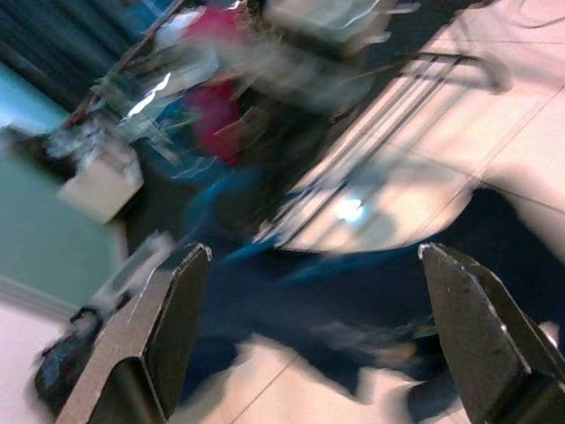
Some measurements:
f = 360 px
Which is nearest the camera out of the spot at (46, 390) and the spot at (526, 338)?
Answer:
The spot at (526, 338)
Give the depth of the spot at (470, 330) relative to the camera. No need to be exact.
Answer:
Approx. 0.08m
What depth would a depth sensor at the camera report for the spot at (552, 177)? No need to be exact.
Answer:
Approx. 0.89m
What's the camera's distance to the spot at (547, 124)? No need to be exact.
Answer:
Approx. 0.96m
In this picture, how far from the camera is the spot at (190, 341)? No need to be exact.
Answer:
Approx. 0.09m
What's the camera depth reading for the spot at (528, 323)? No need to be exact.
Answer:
Approx. 0.07m
